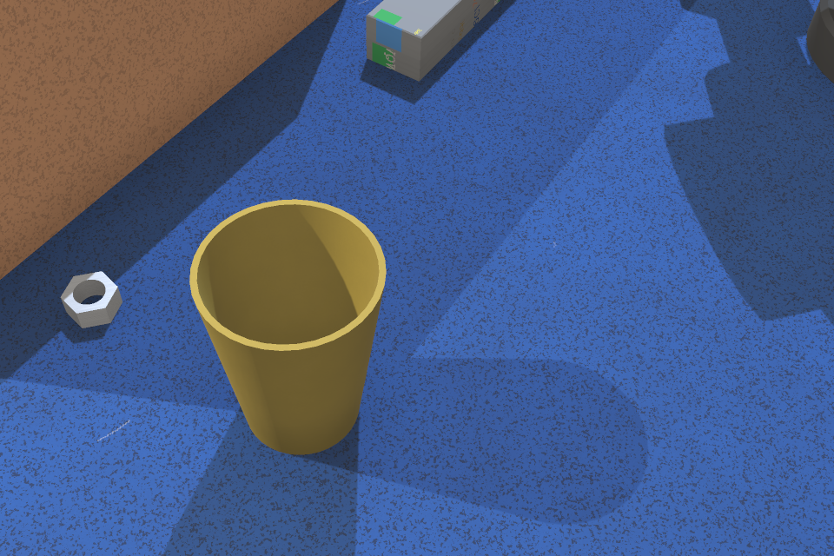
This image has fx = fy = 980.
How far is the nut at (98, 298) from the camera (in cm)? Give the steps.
True size: about 2.9 cm
Edge pixels: (63, 305), (119, 294)
Size in pixels = sqrt((119 - 63)^2 + (305 - 294)^2) = 57 px
Depth = focal length * true size / size in pixels = 980 * 2.9 / 57 = 49.9 cm
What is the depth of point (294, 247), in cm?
45.5
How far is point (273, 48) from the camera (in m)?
0.67
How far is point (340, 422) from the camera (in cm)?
46.5
